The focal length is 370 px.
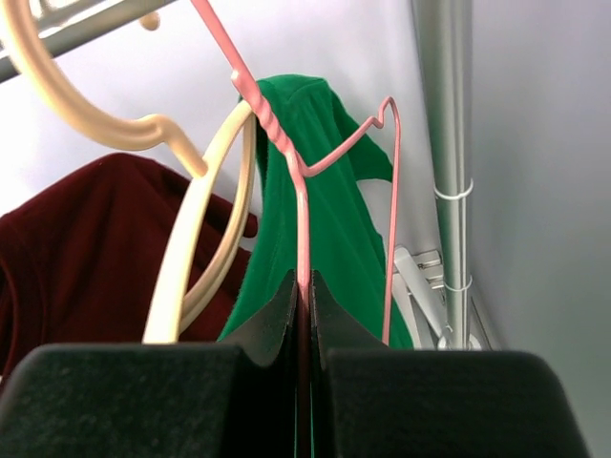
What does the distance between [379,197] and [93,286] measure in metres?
0.37

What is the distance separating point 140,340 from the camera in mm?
318

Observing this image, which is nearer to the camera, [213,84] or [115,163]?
[115,163]

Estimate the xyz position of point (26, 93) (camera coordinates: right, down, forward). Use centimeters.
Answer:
(-29.3, -14.2, 38.1)

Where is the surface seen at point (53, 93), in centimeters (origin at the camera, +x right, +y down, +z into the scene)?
(-7.0, -3.8, 10.1)

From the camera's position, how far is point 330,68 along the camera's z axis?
0.38 metres

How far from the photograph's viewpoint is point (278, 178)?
18.9cm

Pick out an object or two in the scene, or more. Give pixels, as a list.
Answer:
- pink wire hanger [302, 191]

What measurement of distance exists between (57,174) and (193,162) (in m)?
0.41

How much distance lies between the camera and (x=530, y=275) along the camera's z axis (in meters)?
0.33

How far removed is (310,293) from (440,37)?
0.358 ft

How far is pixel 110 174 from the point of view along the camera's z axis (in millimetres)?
308

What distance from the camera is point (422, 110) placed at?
423 mm

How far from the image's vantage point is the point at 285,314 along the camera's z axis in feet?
0.32

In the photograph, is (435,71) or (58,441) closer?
(58,441)

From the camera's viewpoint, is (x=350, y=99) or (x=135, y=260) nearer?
(x=135, y=260)

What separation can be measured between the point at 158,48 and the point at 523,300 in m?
0.43

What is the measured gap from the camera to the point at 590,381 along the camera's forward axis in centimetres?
27.0
